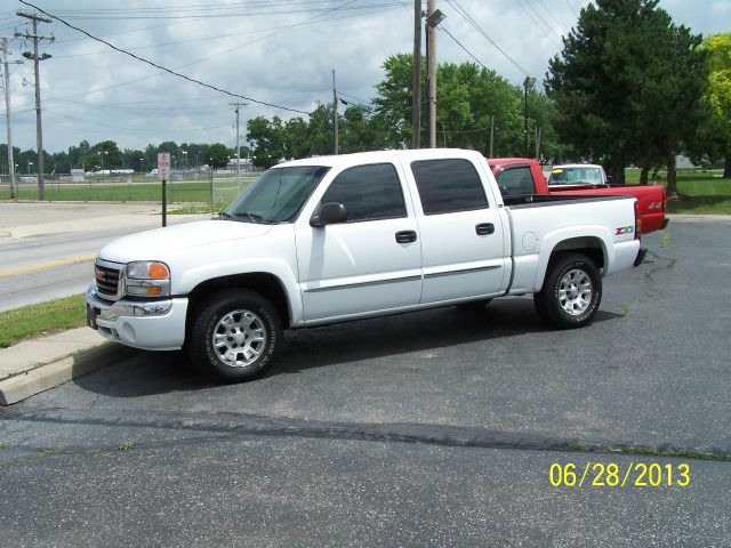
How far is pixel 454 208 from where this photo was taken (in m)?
6.86

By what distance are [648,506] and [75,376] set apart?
4.92 meters

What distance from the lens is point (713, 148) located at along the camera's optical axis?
106 feet

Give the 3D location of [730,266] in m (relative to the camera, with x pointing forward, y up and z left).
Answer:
(12.66, 0.13, -6.55)

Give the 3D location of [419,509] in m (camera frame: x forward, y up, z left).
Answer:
(3.67, -1.23, -0.28)

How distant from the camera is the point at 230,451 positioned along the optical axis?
4.53 m

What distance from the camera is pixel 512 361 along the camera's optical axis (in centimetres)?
651

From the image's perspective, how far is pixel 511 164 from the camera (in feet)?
38.1

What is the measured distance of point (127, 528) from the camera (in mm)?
3551

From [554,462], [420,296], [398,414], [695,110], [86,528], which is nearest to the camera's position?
[86,528]

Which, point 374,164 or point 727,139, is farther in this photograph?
point 727,139

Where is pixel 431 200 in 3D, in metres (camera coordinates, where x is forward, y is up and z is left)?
(6.77, 0.71, -0.63)

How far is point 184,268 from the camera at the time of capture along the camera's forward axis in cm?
566

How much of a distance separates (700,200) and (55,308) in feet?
105

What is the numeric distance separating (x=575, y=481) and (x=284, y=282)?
2.99 meters

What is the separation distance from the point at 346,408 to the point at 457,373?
1.25 metres

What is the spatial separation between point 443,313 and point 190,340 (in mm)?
3928

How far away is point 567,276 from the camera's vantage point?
7.60 m

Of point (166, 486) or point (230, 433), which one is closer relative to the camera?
point (166, 486)

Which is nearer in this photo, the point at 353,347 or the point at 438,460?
the point at 438,460

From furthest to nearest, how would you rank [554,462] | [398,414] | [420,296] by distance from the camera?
1. [420,296]
2. [398,414]
3. [554,462]

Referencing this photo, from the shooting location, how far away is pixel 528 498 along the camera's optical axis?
378 centimetres

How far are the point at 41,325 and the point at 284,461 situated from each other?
15.0 ft
